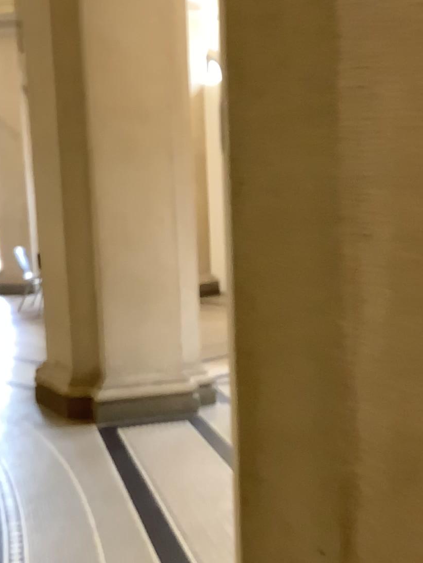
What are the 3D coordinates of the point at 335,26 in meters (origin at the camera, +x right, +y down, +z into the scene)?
(0.16, -0.34, 1.11)

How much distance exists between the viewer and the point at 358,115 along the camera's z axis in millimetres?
924

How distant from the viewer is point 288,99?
1136mm

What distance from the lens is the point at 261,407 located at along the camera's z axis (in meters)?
1.21

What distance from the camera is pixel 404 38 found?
90 cm

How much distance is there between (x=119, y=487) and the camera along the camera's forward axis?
13.6 feet

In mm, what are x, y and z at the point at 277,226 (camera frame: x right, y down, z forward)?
(93, -77, 1167)

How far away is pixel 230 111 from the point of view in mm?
1237

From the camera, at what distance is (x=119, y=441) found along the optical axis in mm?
4897

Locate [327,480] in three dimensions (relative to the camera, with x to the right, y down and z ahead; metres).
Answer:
(0.17, 0.29, 1.18)

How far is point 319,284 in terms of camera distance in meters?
1.15

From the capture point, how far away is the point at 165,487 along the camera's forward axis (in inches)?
163
